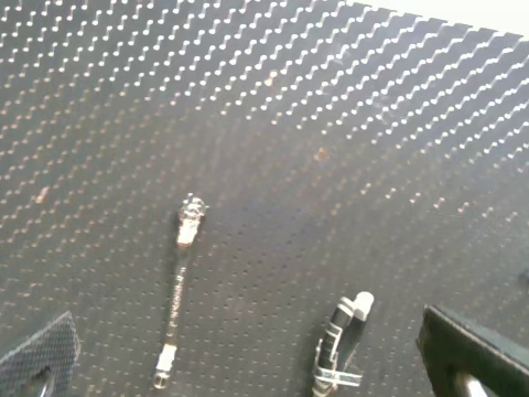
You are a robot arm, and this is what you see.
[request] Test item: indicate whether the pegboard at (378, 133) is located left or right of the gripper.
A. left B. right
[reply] B. right
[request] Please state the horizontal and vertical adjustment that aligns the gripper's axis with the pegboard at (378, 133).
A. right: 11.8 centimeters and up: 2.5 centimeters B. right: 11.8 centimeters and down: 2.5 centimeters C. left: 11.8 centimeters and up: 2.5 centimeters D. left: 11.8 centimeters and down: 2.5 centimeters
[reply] B. right: 11.8 centimeters and down: 2.5 centimeters
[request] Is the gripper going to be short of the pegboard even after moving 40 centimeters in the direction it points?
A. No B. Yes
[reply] A. No
